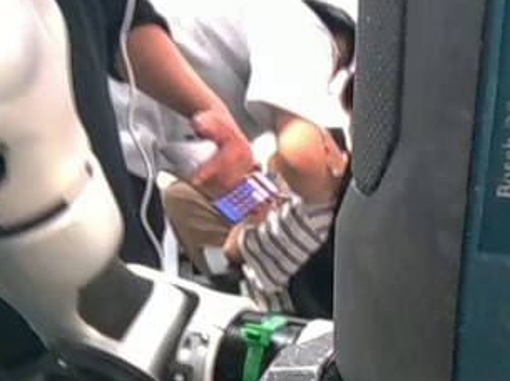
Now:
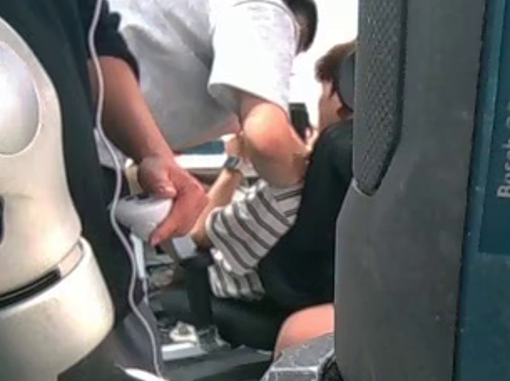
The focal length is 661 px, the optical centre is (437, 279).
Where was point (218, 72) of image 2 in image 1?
[254, 87]
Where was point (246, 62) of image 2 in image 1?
[283, 79]
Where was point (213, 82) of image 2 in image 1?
[249, 99]
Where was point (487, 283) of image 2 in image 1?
moved
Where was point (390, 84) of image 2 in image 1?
on the gripper
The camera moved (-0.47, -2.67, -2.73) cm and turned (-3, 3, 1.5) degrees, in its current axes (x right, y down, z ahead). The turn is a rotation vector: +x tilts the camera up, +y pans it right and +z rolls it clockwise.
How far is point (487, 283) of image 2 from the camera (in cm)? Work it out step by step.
Match in image 1: it moved, so can't triangulate
Estimated depth ≈ 6.3 cm
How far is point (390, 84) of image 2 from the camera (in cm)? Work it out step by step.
Match in image 1: it moves with the camera, so can't triangulate
Estimated depth ≈ 6.2 cm
